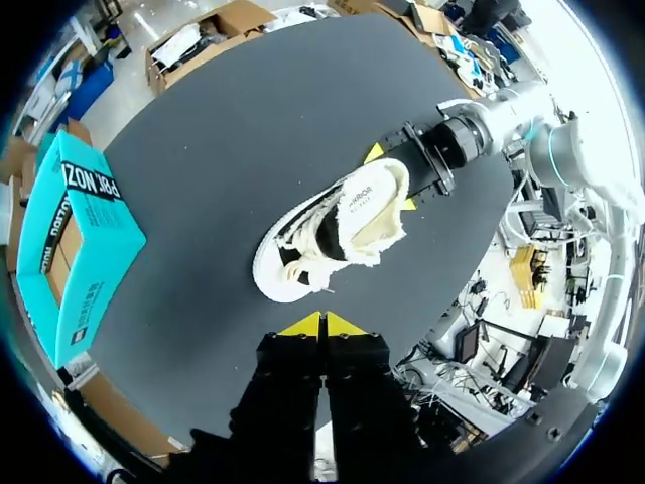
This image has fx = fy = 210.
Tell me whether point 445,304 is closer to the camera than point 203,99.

no

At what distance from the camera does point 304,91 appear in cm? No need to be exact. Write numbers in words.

thirty centimetres

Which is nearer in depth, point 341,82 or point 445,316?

point 341,82

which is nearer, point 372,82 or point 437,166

point 437,166

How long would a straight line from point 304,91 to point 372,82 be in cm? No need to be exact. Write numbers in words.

fourteen centimetres

